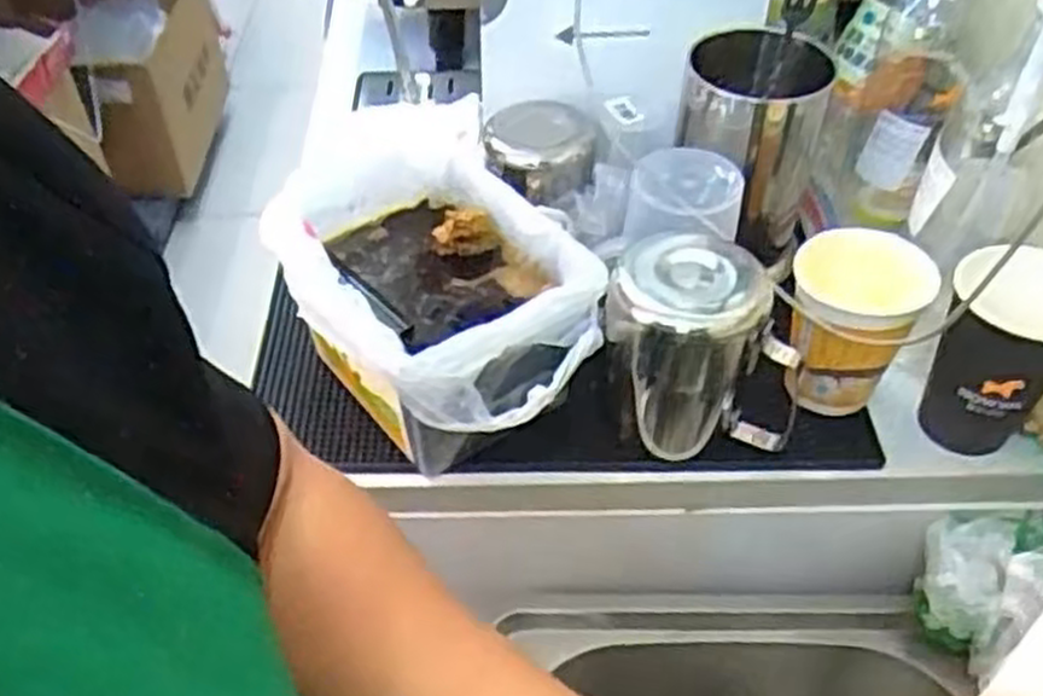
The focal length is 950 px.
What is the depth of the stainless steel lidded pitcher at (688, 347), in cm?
63.8
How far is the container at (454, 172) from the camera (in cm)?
64.6
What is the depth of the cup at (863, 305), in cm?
63.8
